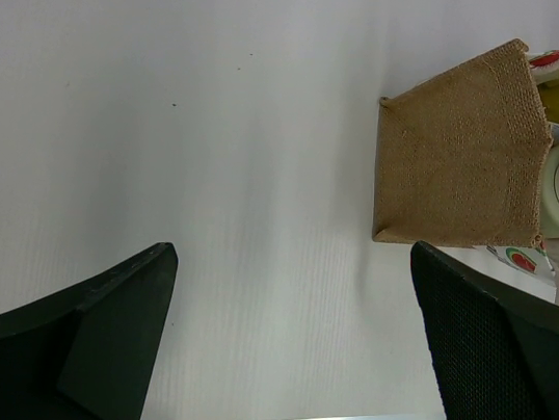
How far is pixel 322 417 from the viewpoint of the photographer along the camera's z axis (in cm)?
36.4

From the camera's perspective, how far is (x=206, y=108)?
0.343 m

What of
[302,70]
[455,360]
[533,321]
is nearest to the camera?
[533,321]

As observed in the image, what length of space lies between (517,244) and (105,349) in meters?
0.241

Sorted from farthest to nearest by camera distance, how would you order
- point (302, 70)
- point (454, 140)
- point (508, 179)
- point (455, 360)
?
point (302, 70)
point (454, 140)
point (508, 179)
point (455, 360)

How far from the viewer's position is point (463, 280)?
0.103 metres

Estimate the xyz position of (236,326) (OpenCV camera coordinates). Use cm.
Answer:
(-3.6, 9.8, 34.4)

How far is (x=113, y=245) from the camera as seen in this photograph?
0.319 meters

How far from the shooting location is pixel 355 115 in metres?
0.383

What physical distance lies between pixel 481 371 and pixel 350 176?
0.296m

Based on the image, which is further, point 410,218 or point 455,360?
point 410,218

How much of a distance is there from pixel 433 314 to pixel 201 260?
242 millimetres

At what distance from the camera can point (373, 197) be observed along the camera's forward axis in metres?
0.385

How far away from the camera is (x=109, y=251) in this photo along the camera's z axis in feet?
1.044

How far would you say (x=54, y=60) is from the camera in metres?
0.312

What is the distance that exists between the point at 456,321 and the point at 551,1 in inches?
20.82

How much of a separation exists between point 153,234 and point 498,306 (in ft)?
0.932

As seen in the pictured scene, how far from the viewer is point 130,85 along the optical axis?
0.327 metres

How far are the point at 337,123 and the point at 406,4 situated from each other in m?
0.153

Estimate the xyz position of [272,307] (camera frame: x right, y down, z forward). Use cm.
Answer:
(-0.6, 8.4, 35.4)

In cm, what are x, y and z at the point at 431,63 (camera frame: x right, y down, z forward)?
(15.7, -15.1, 41.1)

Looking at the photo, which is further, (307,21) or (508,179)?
(307,21)
